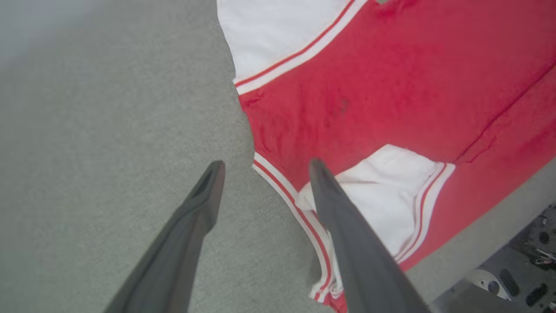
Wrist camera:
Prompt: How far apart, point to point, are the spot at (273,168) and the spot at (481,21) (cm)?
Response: The distance is about 29.9 cm.

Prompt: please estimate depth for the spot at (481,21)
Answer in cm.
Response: 23.7 cm, roughly.

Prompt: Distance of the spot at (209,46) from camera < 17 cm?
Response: No.

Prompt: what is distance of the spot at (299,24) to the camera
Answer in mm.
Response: Somewhere near 232 mm.

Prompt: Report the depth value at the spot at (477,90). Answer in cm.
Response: Its depth is about 22.5 cm.

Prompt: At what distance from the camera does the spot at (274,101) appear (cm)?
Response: 22.0 cm.

